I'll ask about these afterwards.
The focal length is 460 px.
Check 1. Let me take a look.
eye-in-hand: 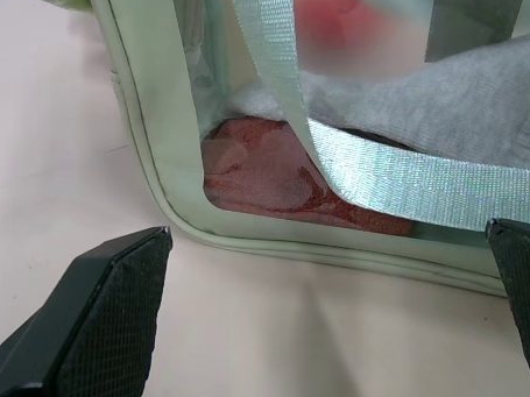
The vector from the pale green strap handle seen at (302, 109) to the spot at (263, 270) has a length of 80 mm.
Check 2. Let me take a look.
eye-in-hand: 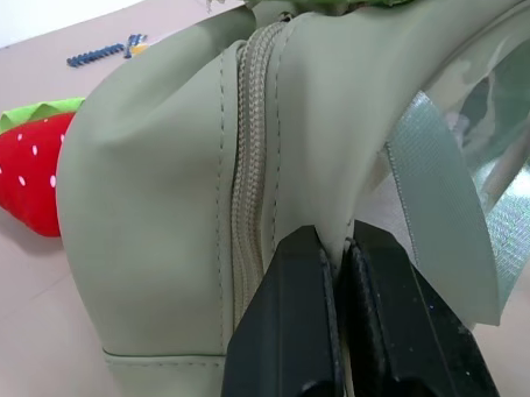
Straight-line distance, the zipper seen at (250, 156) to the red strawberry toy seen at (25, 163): 210 mm.
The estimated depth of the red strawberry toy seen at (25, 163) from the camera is 264 mm.
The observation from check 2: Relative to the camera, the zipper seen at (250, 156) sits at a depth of 100 mm.
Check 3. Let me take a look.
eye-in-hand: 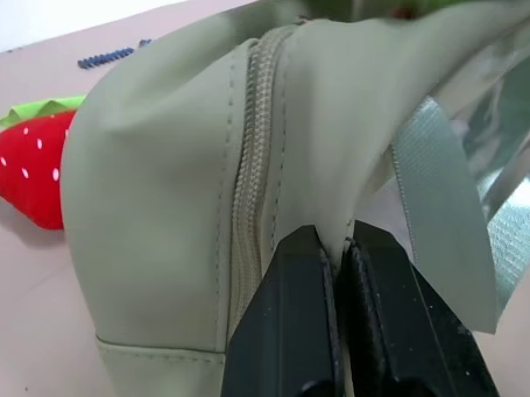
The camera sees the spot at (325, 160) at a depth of 94 mm.
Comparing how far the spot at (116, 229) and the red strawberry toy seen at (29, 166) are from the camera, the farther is the red strawberry toy seen at (29, 166).
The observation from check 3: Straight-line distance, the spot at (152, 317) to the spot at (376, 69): 83 mm.
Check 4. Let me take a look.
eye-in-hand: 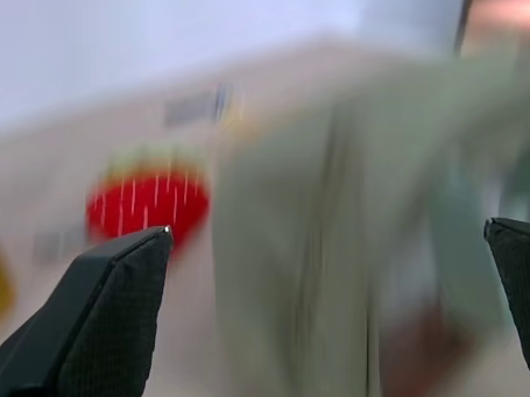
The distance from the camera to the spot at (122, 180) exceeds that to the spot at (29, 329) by 305 mm.
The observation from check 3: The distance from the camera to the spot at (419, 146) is 99 mm.
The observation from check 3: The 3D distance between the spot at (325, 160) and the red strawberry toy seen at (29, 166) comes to 223 mm.
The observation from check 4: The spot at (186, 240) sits 359 mm from the camera.
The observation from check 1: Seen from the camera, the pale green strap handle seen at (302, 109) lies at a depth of 132 mm.
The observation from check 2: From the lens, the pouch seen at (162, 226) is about 110 mm away.
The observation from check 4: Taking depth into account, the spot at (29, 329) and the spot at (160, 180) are 309 mm apart.
